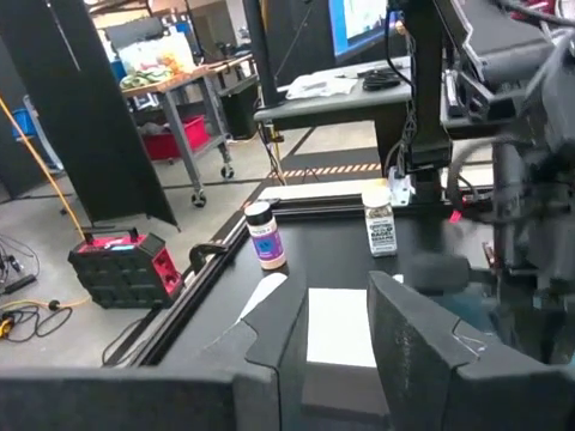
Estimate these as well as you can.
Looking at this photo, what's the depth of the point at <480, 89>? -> 295 mm
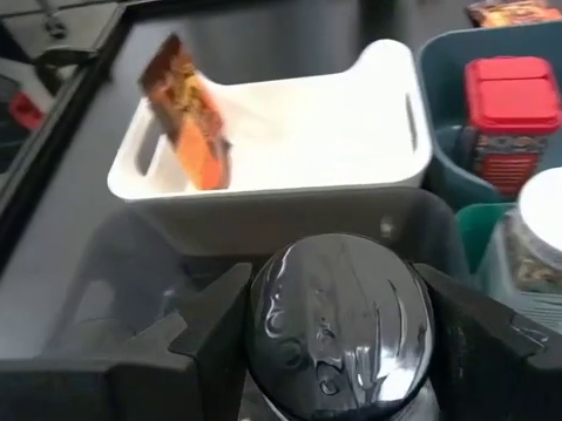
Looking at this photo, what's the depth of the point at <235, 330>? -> 83 mm
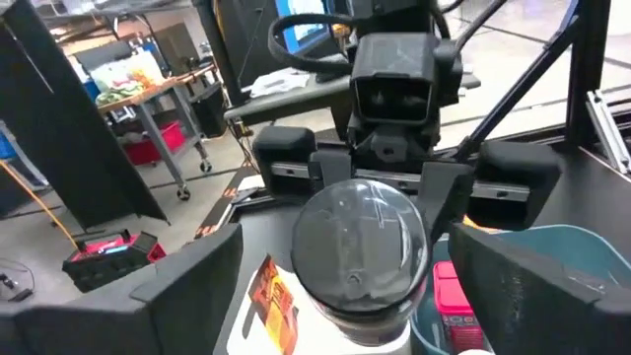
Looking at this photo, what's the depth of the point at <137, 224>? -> 2803 mm
